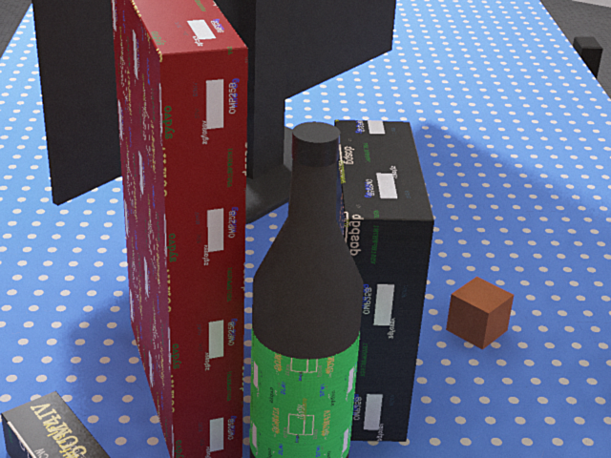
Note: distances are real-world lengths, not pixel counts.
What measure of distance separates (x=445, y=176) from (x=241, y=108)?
2.028ft

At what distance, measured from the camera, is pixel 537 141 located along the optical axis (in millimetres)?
1312

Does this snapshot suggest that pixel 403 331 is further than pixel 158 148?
Yes

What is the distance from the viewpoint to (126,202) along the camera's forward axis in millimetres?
854

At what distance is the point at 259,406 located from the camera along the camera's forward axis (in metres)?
0.719

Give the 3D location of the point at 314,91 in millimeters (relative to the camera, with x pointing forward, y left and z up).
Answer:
(1419, -13, 194)

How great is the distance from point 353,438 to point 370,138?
245 millimetres

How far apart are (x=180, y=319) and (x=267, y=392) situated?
0.263ft

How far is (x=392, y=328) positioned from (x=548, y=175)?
0.543 metres

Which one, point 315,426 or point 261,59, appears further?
point 261,59

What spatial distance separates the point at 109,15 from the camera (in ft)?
3.089

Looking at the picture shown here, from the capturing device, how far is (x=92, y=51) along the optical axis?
3.086 feet

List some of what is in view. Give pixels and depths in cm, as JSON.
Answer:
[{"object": "box", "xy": [387, 266], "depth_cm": 73.4}, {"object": "cube", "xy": [479, 312], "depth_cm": 92.0}]

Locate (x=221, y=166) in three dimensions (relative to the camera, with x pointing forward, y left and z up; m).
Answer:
(0.658, 0.055, 0.041)

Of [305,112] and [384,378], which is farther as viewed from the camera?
[305,112]

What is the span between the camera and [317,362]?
0.678 m

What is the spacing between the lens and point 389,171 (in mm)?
773

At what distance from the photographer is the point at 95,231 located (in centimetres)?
108.1
